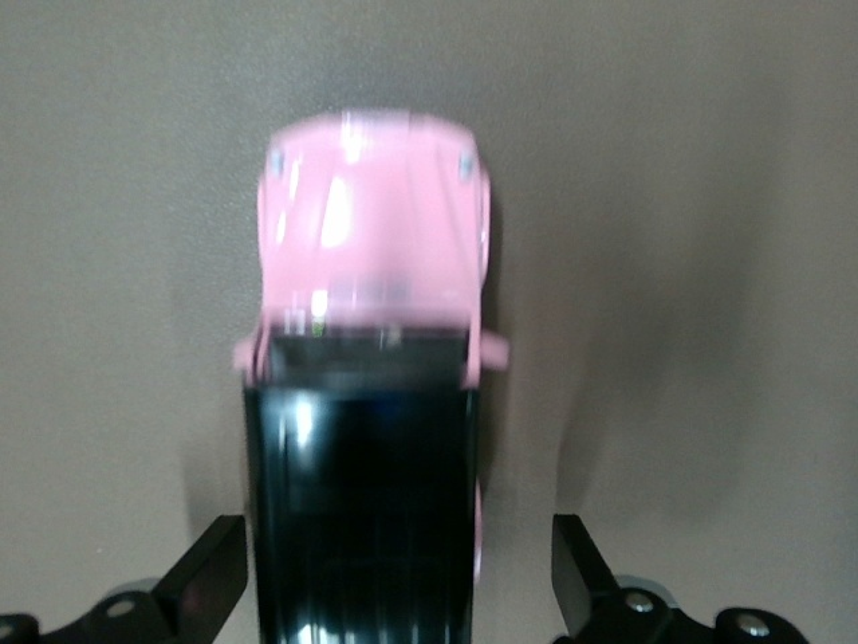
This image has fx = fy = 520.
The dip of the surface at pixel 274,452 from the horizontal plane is 8°.
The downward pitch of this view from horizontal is 81°.
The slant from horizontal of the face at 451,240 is 13°.
